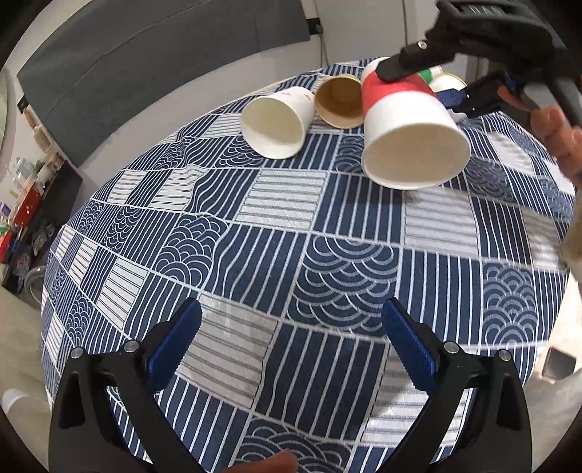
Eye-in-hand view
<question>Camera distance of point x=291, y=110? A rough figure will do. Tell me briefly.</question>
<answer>About 19 cm.</answer>
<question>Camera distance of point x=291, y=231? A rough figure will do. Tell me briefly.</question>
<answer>About 19 cm.</answer>
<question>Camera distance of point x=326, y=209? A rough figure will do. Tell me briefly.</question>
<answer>About 19 cm.</answer>
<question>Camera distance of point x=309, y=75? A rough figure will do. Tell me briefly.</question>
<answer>About 37 cm.</answer>
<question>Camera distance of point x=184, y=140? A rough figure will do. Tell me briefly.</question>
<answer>About 32 cm.</answer>
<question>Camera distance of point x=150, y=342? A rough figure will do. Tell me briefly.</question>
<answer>About 7 cm.</answer>
